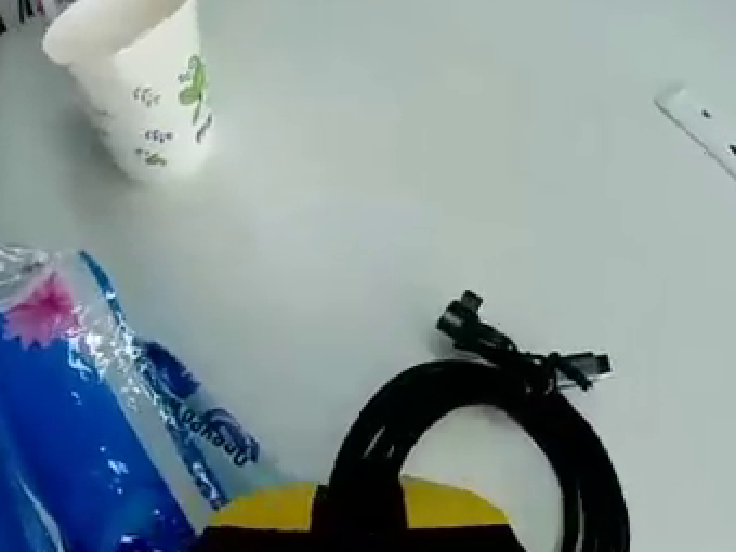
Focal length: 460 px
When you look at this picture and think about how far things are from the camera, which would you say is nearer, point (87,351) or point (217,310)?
point (87,351)
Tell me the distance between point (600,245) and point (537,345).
2.3 in
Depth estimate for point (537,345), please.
6.2 in
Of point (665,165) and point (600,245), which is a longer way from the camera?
point (665,165)
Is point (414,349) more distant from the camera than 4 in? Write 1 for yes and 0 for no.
1
